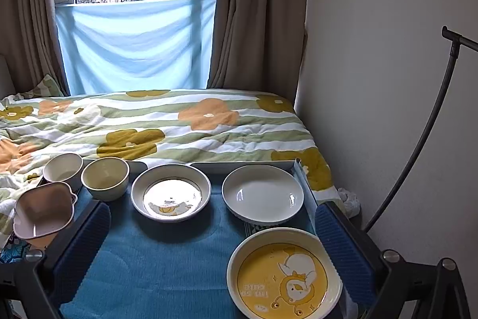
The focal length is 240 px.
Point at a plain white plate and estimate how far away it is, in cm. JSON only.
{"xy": [263, 194], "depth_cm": 53.0}
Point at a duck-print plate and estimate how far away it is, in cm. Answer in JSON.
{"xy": [171, 192], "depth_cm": 53.6}
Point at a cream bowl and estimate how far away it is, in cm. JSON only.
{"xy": [106, 177], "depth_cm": 53.3}
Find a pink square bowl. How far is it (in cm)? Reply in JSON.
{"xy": [43, 210], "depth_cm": 43.7}
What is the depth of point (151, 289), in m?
0.34
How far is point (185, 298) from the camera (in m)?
0.33
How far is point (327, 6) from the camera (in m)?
1.09
